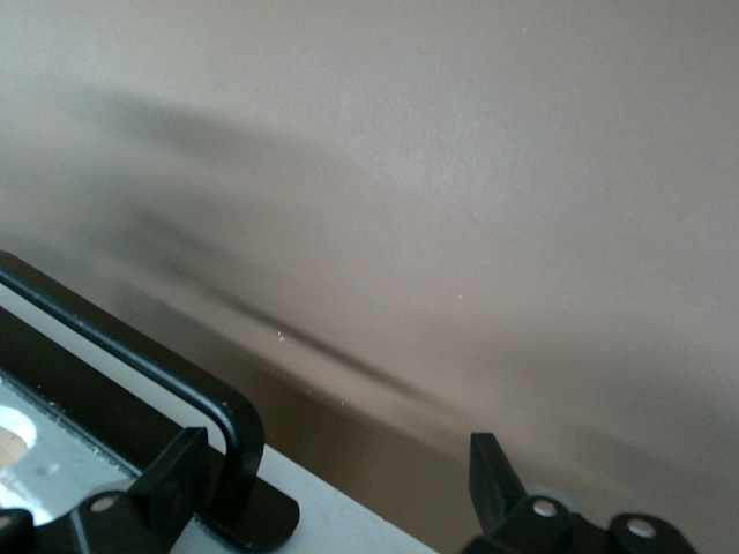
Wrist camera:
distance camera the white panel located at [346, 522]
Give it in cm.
15.3 cm.
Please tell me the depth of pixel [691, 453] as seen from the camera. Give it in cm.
It's roughly 22.4 cm from the lens.
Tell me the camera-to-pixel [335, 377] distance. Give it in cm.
Around 29.1 cm.
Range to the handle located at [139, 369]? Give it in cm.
It's 14.2 cm away.
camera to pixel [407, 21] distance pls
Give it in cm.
26.0 cm from the camera.
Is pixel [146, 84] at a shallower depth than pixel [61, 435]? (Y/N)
N
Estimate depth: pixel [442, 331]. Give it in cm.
Roughly 26.4 cm from the viewpoint.
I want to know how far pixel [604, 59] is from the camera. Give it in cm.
It's about 22.6 cm away.
